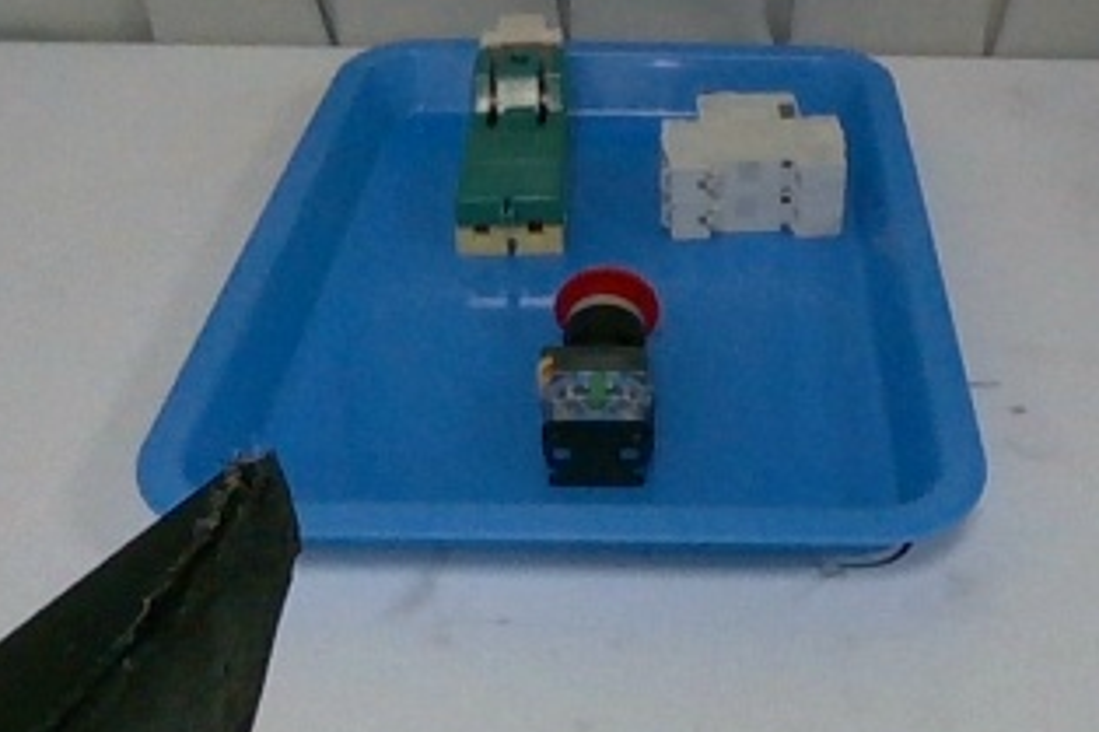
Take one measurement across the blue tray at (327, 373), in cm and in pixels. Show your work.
True size: about 26.5 cm
Edge pixels: (227, 283), (945, 305)
Size in the image = sqrt((945 - 227)^2 + (305 - 283)^2) = 718 px
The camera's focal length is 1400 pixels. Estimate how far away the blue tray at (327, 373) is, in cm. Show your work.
Depth = focal length * true size / size in the image = 1400 * 26.5 / 718 = 51.7 cm
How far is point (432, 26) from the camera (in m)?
0.728
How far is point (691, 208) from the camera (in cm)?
60.1
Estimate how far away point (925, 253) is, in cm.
54.6
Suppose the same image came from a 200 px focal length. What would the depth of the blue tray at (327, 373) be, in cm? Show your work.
Depth = focal length * true size / size in the image = 200 * 26.5 / 718 = 7.4 cm
